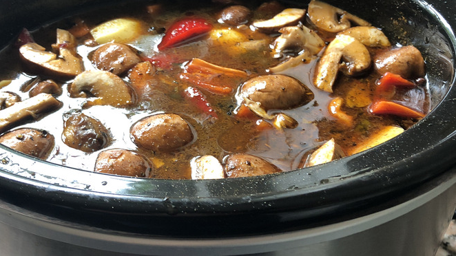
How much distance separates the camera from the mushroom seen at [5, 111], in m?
0.428 meters.
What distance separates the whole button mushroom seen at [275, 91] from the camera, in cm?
44.0 centimeters.
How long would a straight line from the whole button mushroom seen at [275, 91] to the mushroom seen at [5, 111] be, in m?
0.150 meters.
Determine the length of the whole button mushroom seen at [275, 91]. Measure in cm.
4.0 centimeters.
